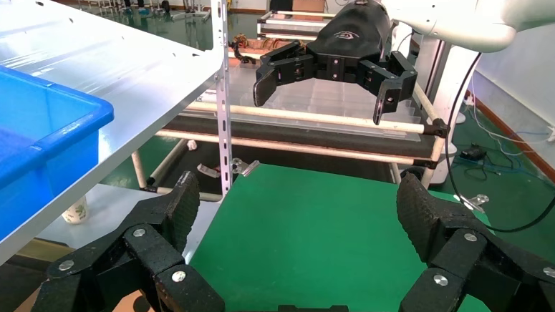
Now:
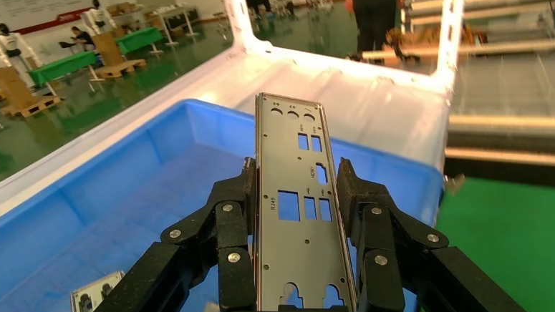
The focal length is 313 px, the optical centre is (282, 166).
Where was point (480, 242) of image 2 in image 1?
[255, 218]
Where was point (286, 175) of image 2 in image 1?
out of view
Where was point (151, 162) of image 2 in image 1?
out of view
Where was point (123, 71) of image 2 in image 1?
out of view
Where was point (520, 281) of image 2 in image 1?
[277, 248]
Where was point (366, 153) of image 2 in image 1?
[34, 84]
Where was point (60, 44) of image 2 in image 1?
out of view
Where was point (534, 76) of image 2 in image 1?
[339, 87]
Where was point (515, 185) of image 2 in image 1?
[298, 169]
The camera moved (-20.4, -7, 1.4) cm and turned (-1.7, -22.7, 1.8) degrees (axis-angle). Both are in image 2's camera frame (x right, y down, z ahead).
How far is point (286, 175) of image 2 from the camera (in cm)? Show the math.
Same point in image 1: out of view, so can't triangulate
Depth ~ 16.1 cm
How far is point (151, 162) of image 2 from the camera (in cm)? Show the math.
Same point in image 1: out of view, so can't triangulate
Depth ~ 42.2 cm
